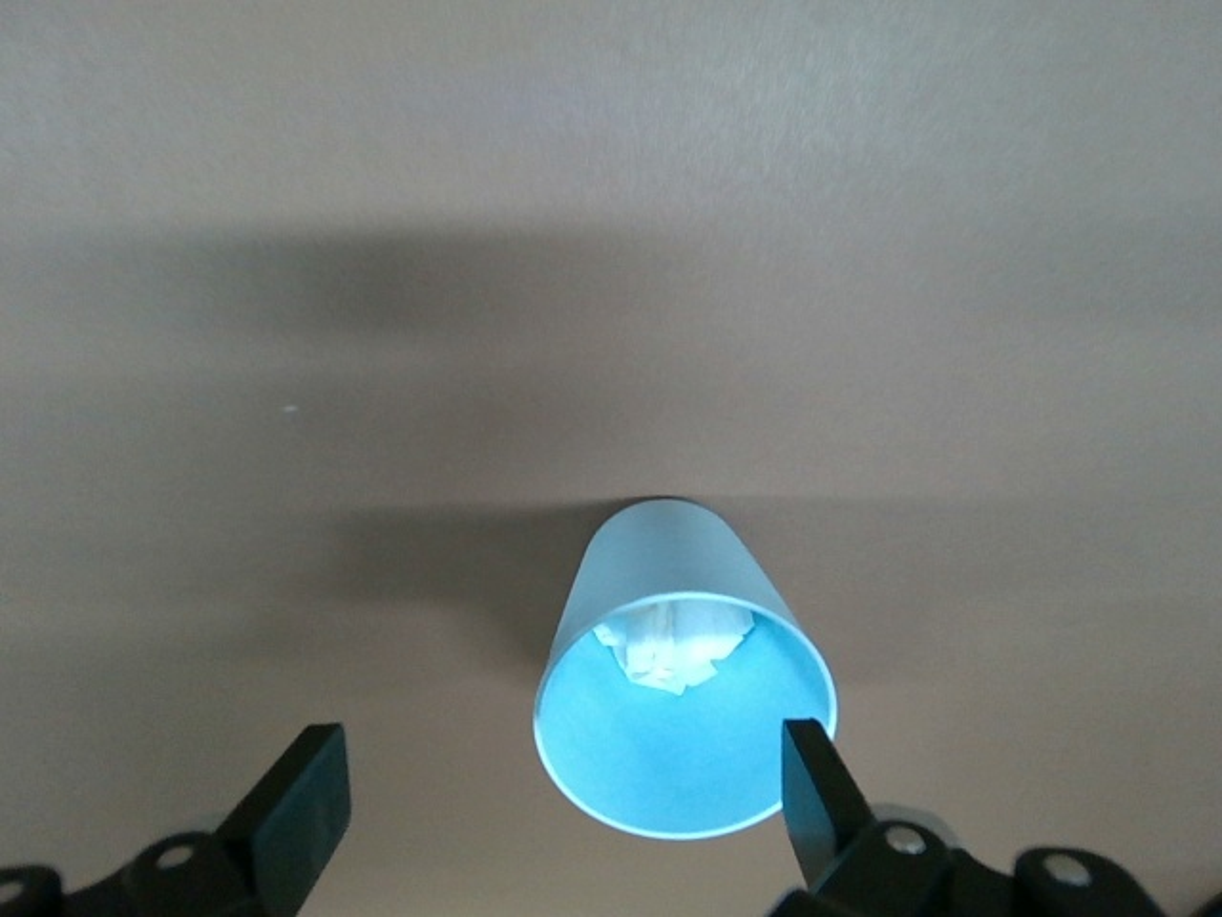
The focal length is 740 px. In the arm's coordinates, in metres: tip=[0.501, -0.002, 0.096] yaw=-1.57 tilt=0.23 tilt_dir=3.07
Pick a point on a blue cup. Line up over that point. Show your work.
Blue cup: at (673, 765)
Where the gripper would land: (582, 574)
Error right in the image ≈ 0.027 m
Error up in the image ≈ -0.048 m
Image right, in the arm's axes = (cos(yaw), sin(yaw)) = (cos(-1.57), sin(-1.57)) = (0.001, -1.000)
Image up, in the arm's axes = (-sin(yaw), cos(yaw)) = (1.000, 0.001)
Move = error right * image right + error up * image up = 0.027 * (0.001, -1.000) + (-0.048) * (1.000, 0.001) = (-0.048, -0.027) m
Target = tip + move = (0.501, -0.002) + (-0.048, -0.027) = (0.453, -0.029) m
Distance to move = sqrt((-0.048)^2 + (-0.027)^2) = 0.055 m
Lined up before the move (within 0.02 m)? 0.055 >= 0.02, so no
